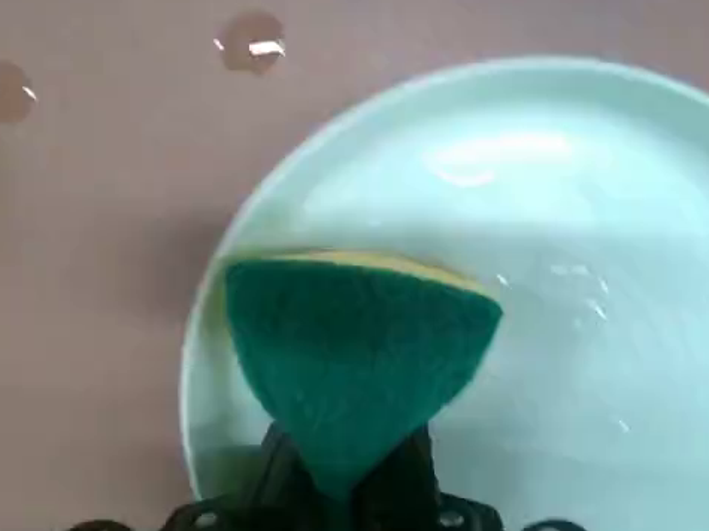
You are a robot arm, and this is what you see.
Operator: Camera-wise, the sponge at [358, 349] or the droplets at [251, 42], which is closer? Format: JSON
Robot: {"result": "sponge"}
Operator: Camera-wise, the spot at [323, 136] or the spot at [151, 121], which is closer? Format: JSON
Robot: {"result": "spot at [323, 136]"}
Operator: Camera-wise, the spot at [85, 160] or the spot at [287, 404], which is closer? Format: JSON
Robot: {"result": "spot at [287, 404]"}
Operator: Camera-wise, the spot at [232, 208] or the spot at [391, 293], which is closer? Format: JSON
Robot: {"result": "spot at [391, 293]"}
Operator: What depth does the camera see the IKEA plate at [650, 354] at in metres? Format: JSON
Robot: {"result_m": 0.157}
